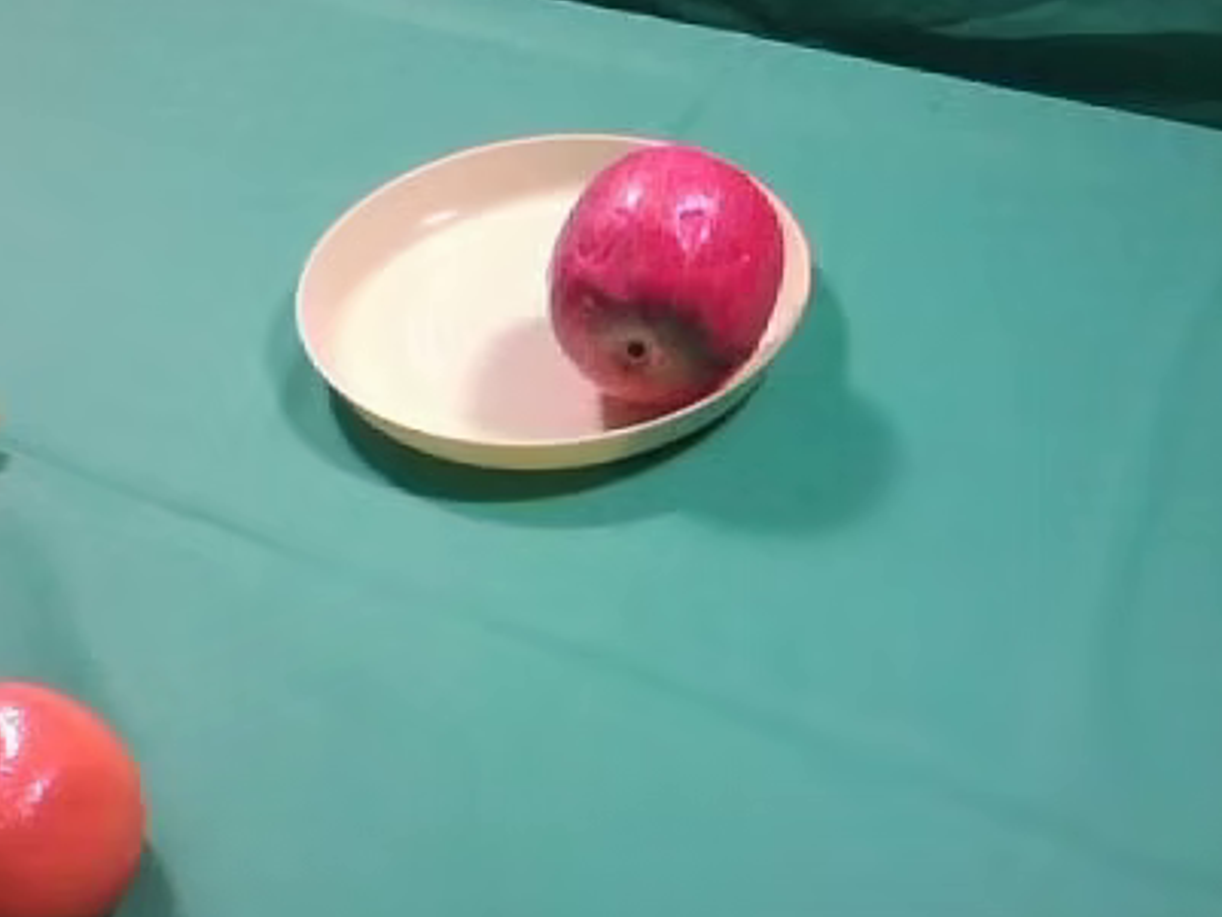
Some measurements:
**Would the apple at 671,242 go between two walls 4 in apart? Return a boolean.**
True

